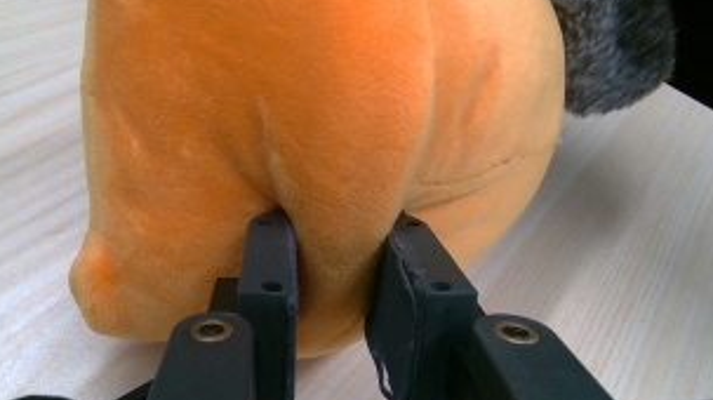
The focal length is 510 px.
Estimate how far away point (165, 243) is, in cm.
9.7
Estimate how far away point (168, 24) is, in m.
0.081
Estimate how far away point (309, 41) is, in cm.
7.6
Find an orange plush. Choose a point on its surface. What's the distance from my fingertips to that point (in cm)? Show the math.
Where the fingertips would meet: at (333, 262), depth: about 11.4 cm
Orange plush: at (321, 81), depth: about 7.7 cm
Forward = object depth - fingertip depth = 7.7 - 11.4 = -3.7 cm
Right of the fingertips: about -0.5 cm
Down from the fingertips: about -3.0 cm
Total distance = sqrt(forward^2 + right^2 + down^2) = sqrt((-3.7)^2 + (-0.5)^2 + (-3.0)^2) = 4.8 cm
